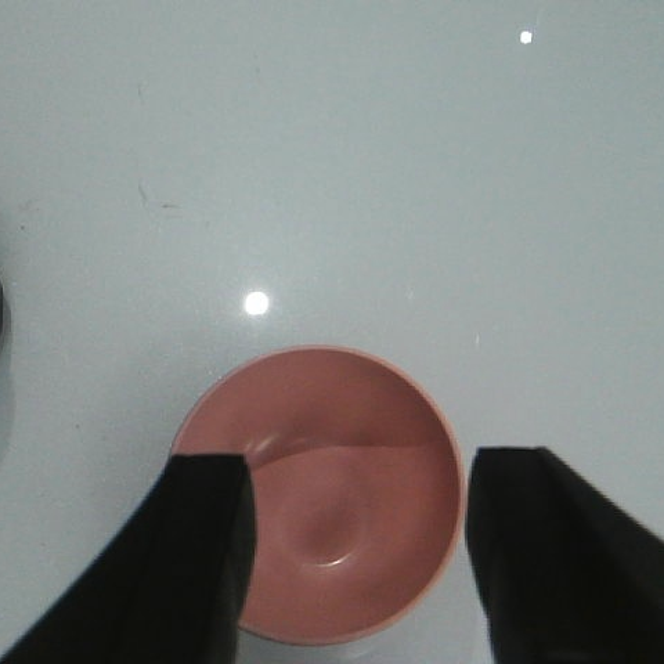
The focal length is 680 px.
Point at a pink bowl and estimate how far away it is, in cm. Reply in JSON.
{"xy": [346, 446], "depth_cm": 36.1}
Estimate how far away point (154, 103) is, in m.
0.504
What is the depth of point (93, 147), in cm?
48.2
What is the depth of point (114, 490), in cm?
36.2
